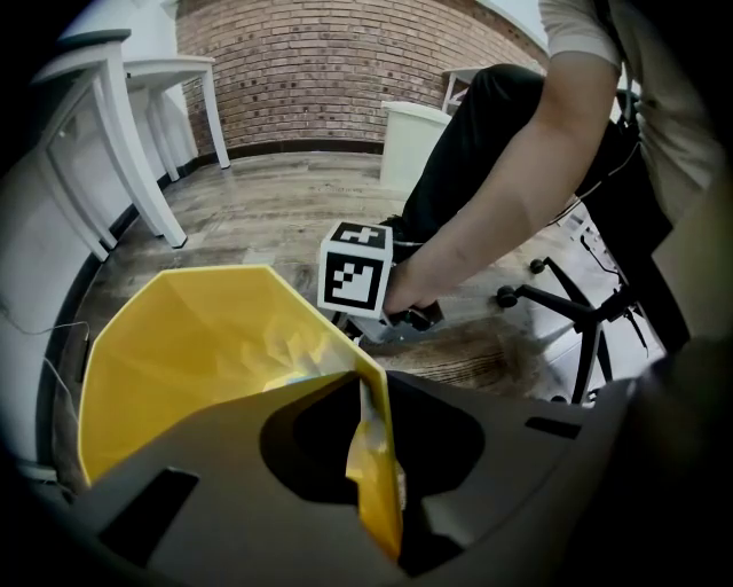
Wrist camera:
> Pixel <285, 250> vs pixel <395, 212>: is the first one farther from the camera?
No.
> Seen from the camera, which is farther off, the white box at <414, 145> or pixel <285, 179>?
Pixel <285, 179>.
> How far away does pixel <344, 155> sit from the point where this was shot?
106.1 centimetres.
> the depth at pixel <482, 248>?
15.4 centimetres.
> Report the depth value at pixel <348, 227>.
17.6 centimetres.
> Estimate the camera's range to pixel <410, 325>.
20.4 centimetres.
